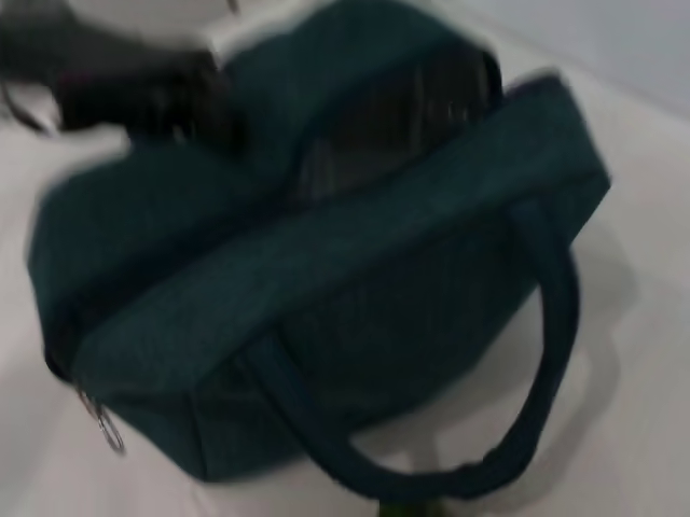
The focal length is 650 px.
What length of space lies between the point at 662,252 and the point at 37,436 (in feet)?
1.54

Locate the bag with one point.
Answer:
(325, 270)

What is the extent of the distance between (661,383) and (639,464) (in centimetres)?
5.6

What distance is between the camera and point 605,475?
0.38 meters

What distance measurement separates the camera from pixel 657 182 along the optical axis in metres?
0.50

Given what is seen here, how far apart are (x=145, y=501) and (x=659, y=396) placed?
1.107ft

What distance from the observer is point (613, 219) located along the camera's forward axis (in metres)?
0.50

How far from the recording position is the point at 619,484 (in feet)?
1.24

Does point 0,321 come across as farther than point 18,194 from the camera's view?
No

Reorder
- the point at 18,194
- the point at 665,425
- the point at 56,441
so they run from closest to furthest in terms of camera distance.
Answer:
the point at 665,425 < the point at 56,441 < the point at 18,194

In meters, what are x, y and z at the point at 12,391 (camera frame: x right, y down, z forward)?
(-0.260, 0.100, 0.505)

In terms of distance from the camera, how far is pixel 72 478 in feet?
1.50

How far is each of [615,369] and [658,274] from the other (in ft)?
0.26

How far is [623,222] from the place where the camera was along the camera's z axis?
1.612ft

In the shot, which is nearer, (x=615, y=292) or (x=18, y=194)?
(x=615, y=292)

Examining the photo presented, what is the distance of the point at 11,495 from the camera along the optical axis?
45.2 cm

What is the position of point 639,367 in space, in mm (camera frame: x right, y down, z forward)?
(185, 69, 423)

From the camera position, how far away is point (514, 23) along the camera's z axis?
0.60 meters
